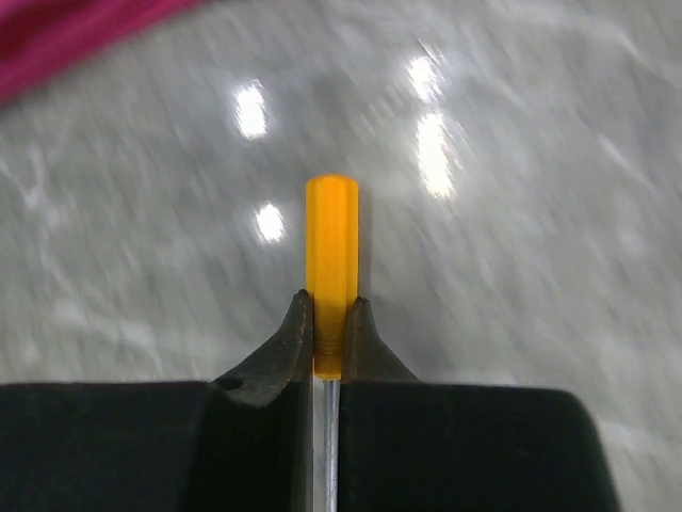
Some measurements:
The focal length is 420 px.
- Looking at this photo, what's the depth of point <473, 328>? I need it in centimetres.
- 15.0 cm
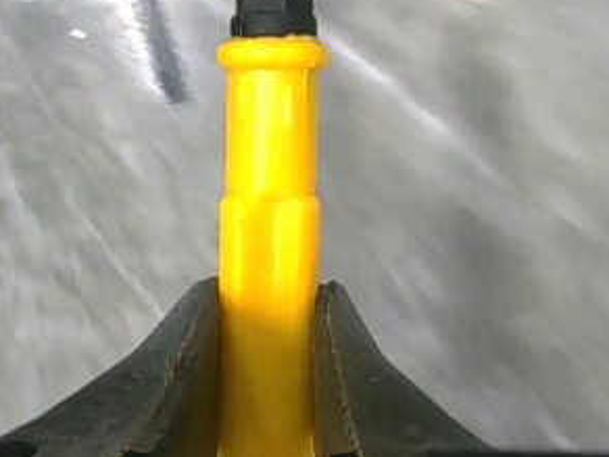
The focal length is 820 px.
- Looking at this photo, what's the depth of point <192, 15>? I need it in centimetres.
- 23.9 cm
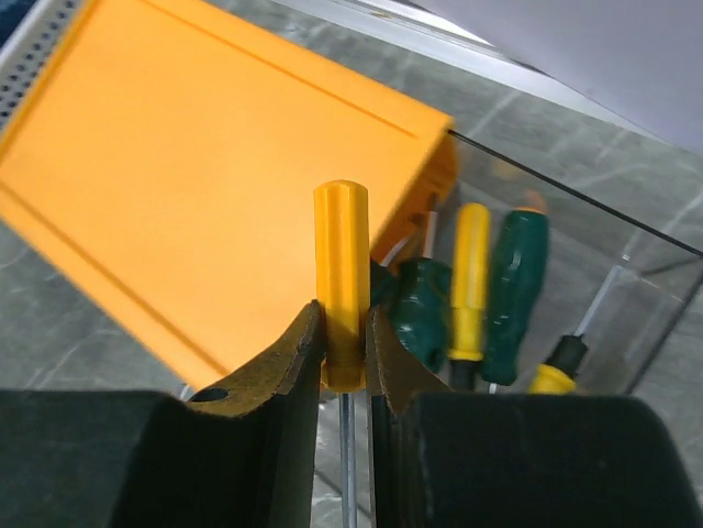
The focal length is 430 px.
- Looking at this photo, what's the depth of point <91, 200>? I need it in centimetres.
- 22.8 cm
